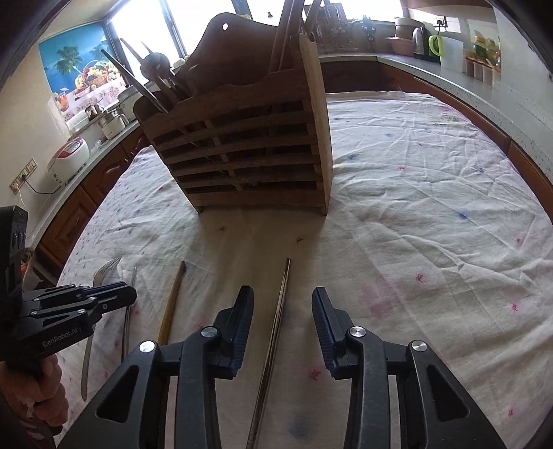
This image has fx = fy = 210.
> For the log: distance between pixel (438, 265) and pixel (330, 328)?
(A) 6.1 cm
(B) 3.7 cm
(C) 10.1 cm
C
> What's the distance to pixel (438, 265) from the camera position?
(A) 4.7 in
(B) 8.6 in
A
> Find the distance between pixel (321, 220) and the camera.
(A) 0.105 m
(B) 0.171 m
B
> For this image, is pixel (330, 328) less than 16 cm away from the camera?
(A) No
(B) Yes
B
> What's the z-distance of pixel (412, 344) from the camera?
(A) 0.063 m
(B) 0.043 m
A
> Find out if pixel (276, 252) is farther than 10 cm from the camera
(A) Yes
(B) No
A
